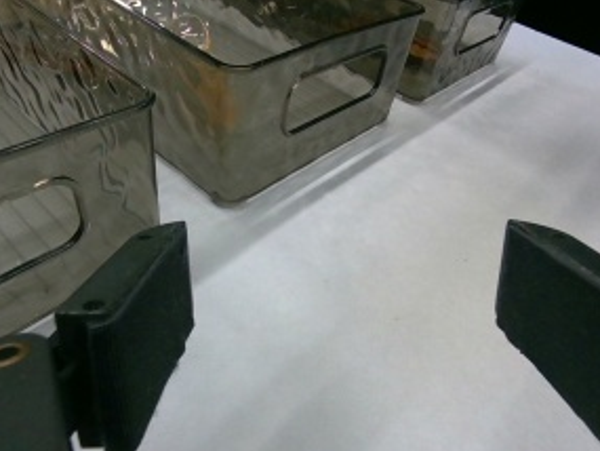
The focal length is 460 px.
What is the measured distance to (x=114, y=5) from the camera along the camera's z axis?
209 millimetres

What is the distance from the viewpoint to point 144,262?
0.083 meters

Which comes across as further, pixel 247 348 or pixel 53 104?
pixel 53 104

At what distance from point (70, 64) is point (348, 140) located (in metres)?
0.160

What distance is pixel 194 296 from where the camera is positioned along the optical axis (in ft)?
0.635

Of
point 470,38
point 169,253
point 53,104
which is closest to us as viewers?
point 169,253

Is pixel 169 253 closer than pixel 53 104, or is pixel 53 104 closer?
pixel 169 253

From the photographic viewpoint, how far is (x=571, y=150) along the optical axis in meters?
0.326

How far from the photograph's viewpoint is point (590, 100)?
394 millimetres

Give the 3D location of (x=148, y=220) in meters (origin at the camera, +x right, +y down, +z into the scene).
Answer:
(-0.062, -0.002, 0.188)

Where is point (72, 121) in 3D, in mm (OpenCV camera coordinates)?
(-107, -49, 216)

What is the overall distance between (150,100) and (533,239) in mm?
125

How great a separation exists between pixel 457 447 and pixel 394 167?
164 millimetres

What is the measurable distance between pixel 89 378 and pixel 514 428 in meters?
0.161

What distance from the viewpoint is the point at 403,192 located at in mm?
262

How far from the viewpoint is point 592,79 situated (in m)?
0.433

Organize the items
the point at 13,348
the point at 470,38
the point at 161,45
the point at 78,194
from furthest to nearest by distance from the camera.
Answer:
the point at 470,38, the point at 161,45, the point at 78,194, the point at 13,348

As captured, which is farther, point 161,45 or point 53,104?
point 53,104

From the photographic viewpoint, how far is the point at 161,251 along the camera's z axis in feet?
0.284

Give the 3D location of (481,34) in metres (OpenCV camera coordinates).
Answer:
(0.144, -0.151, 0.355)

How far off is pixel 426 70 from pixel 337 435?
0.840 ft

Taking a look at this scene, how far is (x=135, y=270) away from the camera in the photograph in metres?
0.079

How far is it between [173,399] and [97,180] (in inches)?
3.15
